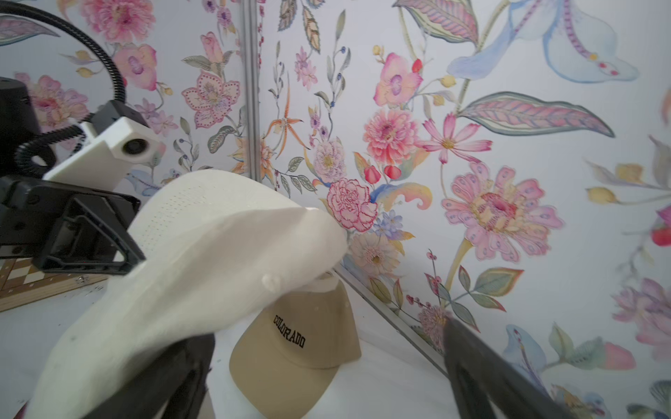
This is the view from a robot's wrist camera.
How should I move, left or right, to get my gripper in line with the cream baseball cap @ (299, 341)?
left
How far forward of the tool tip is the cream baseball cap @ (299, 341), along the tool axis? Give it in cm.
19.6
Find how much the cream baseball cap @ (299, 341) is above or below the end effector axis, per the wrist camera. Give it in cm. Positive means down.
29.1
